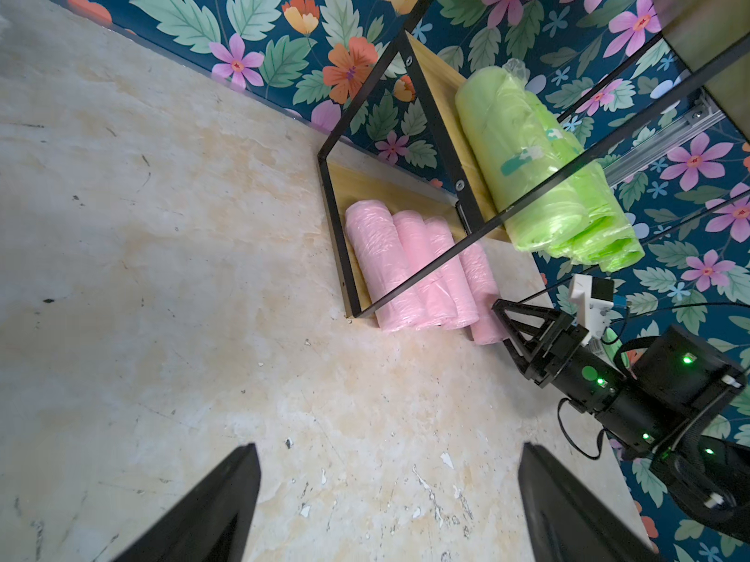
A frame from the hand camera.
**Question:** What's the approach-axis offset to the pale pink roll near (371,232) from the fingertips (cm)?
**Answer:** The pale pink roll near (371,232) lies ahead of the gripper tips, along the gripper axis, by 26.1 centimetres.

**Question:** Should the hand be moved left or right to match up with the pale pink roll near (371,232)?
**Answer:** Aligning the TCP with the pale pink roll near (371,232) requires a shift to the left.

